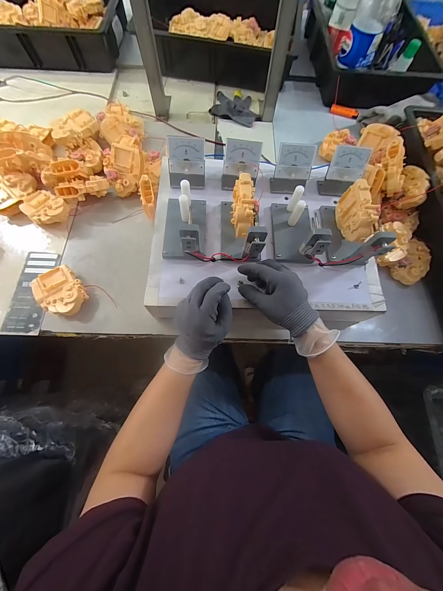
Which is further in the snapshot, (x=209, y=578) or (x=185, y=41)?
(x=185, y=41)

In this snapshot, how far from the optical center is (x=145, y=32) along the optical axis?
48.8cm

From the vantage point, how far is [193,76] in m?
0.692

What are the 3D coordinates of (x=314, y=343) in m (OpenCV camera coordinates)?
(0.128, 0.066, 0.317)

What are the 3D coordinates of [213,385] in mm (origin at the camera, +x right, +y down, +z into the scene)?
(-18, 207, 524)

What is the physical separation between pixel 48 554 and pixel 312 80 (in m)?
1.085

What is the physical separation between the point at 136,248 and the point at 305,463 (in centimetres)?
45.8

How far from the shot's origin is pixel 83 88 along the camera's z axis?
65.5 cm

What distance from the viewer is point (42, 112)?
2.090ft

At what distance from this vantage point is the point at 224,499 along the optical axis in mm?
203

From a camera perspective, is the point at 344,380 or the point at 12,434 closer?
the point at 344,380

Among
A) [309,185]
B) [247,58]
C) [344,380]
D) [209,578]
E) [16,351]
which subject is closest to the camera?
[209,578]

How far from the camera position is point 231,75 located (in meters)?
0.704

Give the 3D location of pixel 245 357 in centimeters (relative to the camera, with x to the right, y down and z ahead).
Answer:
(10.5, 27.3, 101.1)

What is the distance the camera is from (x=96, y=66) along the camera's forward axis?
0.688 meters

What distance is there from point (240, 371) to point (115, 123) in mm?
946

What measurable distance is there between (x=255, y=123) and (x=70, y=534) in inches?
32.81

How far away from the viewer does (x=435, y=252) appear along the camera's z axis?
1.493 ft

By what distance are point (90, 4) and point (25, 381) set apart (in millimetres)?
1305

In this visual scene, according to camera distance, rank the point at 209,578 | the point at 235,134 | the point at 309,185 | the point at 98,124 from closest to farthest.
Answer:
the point at 209,578, the point at 309,185, the point at 98,124, the point at 235,134

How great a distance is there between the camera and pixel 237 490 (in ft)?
0.695

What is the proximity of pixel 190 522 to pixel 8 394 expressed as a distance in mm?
1036
